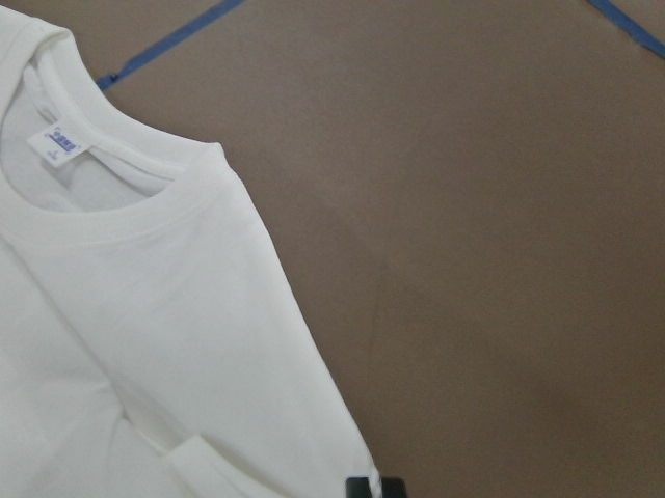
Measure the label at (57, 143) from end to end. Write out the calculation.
Real size ≈ 2.4 cm
Opposite edges: (43, 157), (73, 129)
Size in the image = √((73 − 43)² + (157 − 129)²) = 41 px
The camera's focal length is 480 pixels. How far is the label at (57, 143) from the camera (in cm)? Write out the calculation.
Depth = focal length × real size / size in the image = 480 × 2.4 / 41 = 28.1 cm
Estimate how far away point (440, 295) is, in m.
0.247
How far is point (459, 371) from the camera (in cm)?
23.5
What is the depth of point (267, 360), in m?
0.224
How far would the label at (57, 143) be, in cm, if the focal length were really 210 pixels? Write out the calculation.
Depth = focal length × real size / size in the image = 210 × 2.4 / 41 = 12.3 cm
